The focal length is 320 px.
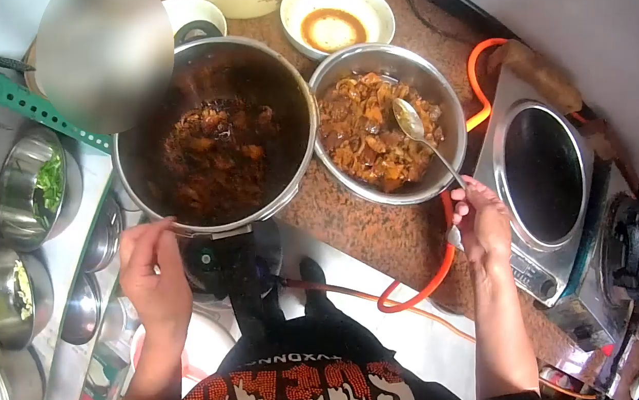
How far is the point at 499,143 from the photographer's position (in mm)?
482

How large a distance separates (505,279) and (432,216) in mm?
232

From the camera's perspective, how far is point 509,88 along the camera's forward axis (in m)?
0.491

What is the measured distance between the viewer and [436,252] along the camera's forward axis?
1.763 ft

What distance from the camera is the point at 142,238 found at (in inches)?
10.61

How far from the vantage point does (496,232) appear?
0.334m

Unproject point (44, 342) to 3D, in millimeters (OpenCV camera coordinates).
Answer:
(-703, 354, 518)

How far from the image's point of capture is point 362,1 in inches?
20.35

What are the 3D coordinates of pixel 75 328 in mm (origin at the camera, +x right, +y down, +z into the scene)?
(-731, 374, 683)

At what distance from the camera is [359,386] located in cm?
25.3

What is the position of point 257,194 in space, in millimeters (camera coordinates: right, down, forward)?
(-98, -10, 495)

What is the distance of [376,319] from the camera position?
1.380 metres

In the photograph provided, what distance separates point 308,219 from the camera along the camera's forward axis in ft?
1.682

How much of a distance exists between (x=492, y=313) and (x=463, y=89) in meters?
0.454
